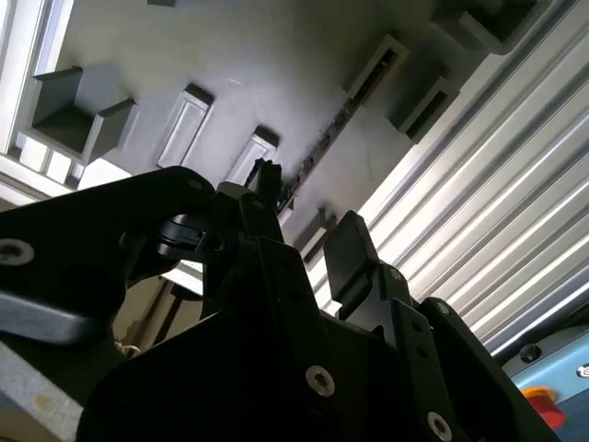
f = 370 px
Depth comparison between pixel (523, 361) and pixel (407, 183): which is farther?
I think pixel (523, 361).
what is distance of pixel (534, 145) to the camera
I'd say 23.6 cm.
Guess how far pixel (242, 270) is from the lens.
I'd estimate 9.2 cm.
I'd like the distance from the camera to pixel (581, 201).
25.5 cm or so.
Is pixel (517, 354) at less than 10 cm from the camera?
no
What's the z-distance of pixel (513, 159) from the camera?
Its depth is about 24.1 cm.
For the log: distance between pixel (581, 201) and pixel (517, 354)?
Best guess: 15.5 cm.
